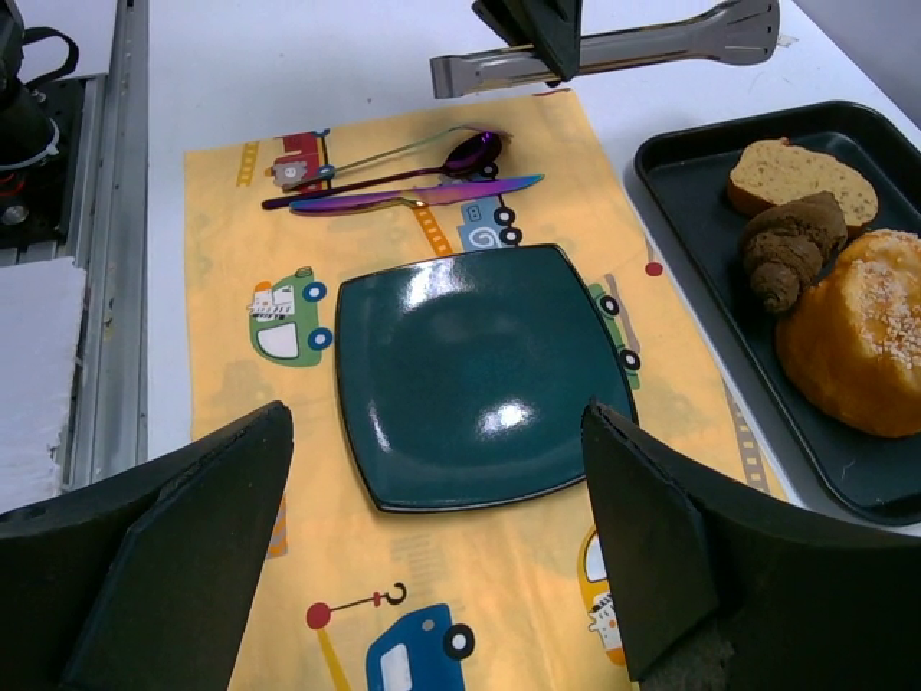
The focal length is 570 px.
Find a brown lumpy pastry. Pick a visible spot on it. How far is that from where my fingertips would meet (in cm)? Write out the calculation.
Where the fingertips would meet: at (437, 417), depth: about 14.9 cm
Brown lumpy pastry: at (795, 238), depth: about 38.5 cm
Ahead = object depth - fingertip depth = 38.5 - 14.9 = 23.6 cm
Right of the fingertips: about 23.7 cm
Down from the fingertips: about -9.6 cm
Straight-line distance = sqrt(ahead^2 + right^2 + down^2) = sqrt(23.6^2 + 23.7^2 + (-9.6)^2) = 34.8 cm
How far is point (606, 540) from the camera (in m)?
0.130
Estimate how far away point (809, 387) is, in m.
0.379
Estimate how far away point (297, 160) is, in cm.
50.0
